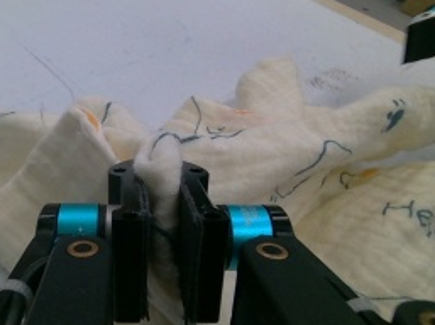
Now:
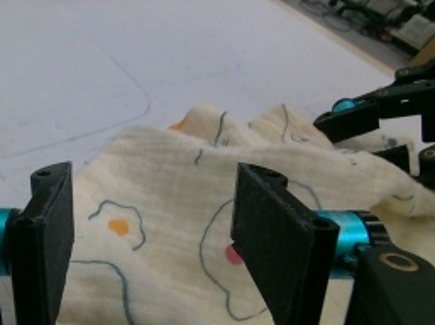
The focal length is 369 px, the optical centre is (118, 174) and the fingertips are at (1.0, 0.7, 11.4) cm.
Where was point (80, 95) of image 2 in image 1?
out of view
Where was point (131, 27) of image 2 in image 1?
[59, 14]
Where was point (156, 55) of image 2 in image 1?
[87, 42]
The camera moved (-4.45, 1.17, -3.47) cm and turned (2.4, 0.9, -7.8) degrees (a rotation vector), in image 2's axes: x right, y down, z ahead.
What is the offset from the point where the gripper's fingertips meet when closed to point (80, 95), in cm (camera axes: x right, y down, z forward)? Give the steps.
Match in image 1: out of view, so can't triangulate
Estimated depth ≈ 23.5 cm
Right of the camera = (x - centre x) · depth / focal length = (80 - 118) · 23.5 / 369 = -2.4 cm
Down from the camera = (y - centre y) · depth / focal length = (95 - 174) · 23.5 / 369 = -5.0 cm
Offset = (right, down, depth) - fingertips = (-2.4, -5.0, 23.5) - (1.0, 0.7, 11.4) = (-3.4, -5.7, 12.1) cm
Between the fingers? no
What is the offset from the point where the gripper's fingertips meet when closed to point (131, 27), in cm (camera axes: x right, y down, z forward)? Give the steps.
Match in image 1: (59, 14)
Lens distortion: small
Without the rotation = (59, 14) rotated by (-2.4, -0.9, 7.8) degrees = (75, 25)
Parallax in x = 75 - 131 = -56 px
Pixels from centre = 75 - 118 = -43 px
Depth = (focal length · move right - pixels from centre · move ahead) / parallax = (369 · (-4.45) - (-43) · (-3.47)) / (-56) = (-1642.05 - 149.21) / (-56) = -1791.26 / (-56) = 32.0 cm
Right of the camera = (x - centre x) · depth / focal length = (131 - 118) · 32.0 / 369 = 1.1 cm
Down from the camera = (y - centre y) · depth / focal length = (27 - 174) · 32.0 / 369 = -12.7 cm
Offset = (right, down, depth) - fingertips = (1.1, -12.7, 32.0) - (1.0, 0.7, 11.4) = (0.1, -13.4, 20.6) cm
Between the fingers? no
